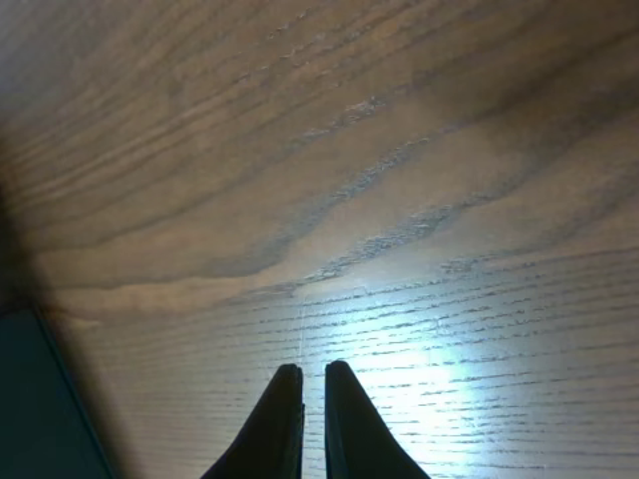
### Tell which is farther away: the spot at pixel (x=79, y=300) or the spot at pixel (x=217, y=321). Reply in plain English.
The spot at pixel (x=79, y=300) is the farther one.

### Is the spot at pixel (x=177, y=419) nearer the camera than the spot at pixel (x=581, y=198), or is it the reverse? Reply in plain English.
The spot at pixel (x=581, y=198) is closer to the camera.

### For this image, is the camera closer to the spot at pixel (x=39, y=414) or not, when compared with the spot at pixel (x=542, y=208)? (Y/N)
N.

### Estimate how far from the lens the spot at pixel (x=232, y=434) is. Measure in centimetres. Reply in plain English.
It's 22.7 centimeters away.

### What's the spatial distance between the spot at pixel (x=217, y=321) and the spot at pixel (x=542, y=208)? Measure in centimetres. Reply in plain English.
About 14.8 centimeters apart.

